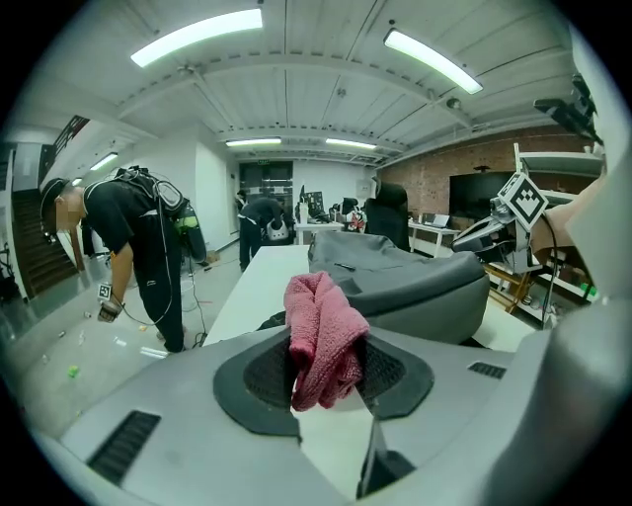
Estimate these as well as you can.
1. Taking depth into account, what's the distance between point x=333, y=269 and the pink cloth near x=321, y=336? Use feet. Leave out the unit.
0.7
2. i need the depth for point x=261, y=261
Use feet. Leave out the unit.
1.8
3. Would you say point x=252, y=314 lies more than 0.38 ft from where the camera is? Write 1 for yes and 0 for no.
1
4. Does the pink cloth near x=321, y=336 appear deeper in the image than point x=367, y=124? Write 1 for yes and 0 for no.
0
